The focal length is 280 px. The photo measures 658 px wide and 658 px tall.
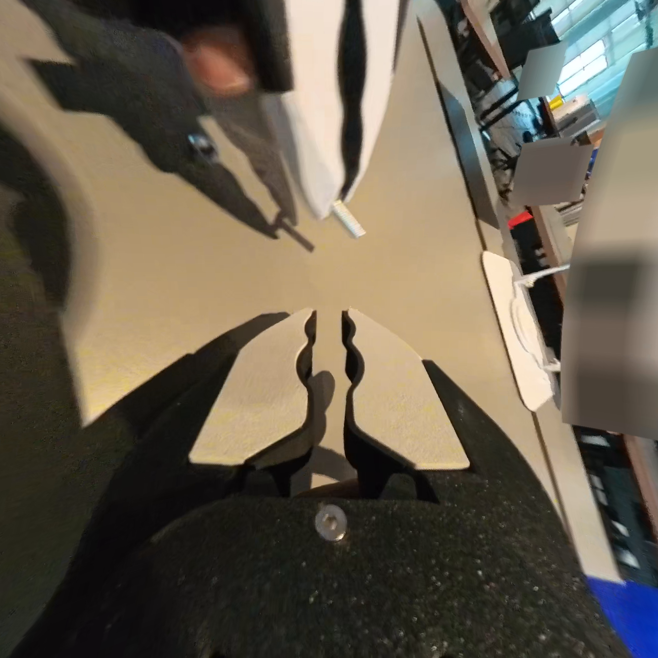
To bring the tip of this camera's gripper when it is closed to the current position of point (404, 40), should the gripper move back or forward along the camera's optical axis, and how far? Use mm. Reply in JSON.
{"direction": "forward", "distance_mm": 258}

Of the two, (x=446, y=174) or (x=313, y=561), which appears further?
(x=446, y=174)

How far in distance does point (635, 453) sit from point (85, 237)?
1814 mm

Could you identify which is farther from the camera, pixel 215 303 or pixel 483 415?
pixel 215 303

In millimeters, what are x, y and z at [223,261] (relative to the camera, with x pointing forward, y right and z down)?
(142, -54, -35)

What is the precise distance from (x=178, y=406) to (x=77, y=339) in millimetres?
58

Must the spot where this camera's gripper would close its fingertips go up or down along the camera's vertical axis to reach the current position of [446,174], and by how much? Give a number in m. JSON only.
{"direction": "up", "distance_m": 0.205}

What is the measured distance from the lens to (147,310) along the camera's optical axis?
0.378 feet

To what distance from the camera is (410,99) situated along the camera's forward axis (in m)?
0.36

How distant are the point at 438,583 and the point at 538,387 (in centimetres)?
46.6

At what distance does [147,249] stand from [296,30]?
0.315ft

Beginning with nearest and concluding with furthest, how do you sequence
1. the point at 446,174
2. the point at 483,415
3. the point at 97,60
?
the point at 483,415 → the point at 97,60 → the point at 446,174

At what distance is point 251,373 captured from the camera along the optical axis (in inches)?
3.34

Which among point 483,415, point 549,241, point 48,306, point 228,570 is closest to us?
point 228,570

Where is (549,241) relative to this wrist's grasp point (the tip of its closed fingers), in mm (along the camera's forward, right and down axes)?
(1210, 1083, -420)

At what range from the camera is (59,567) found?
0.08 metres

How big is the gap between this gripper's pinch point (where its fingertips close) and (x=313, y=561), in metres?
0.11

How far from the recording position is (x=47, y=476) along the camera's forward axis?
8.7cm

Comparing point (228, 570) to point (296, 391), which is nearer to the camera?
point (228, 570)

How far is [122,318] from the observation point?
109mm

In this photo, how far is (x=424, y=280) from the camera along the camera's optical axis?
0.895 ft

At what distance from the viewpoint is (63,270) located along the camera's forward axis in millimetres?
101

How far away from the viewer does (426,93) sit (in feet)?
1.35

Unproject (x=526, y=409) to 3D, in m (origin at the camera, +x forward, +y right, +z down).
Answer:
(0.364, 0.261, 0.106)

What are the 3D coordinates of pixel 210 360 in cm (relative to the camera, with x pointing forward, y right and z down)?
(12.7, -5.4, 1.4)

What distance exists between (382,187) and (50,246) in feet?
0.81

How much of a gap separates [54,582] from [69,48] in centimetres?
20.2
